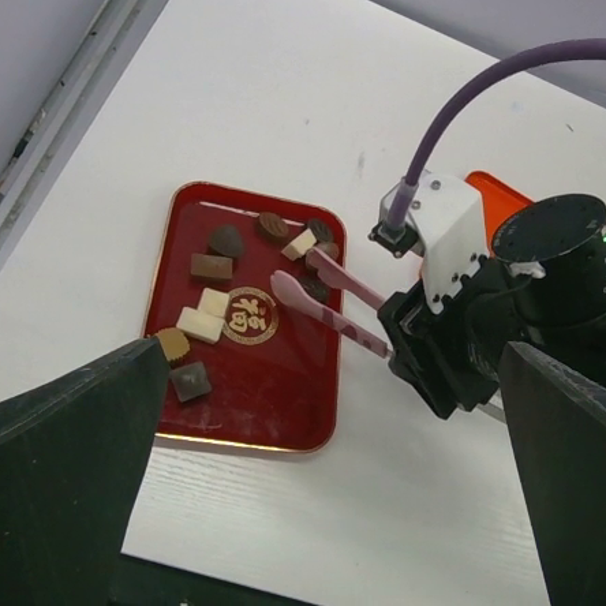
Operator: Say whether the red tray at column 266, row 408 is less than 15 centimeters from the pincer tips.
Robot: no
